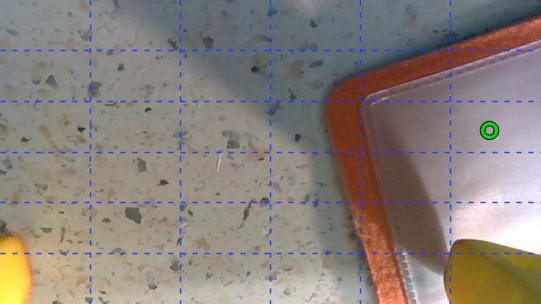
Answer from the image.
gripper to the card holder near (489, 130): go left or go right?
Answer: right
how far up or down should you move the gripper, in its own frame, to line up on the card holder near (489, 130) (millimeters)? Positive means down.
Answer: -28
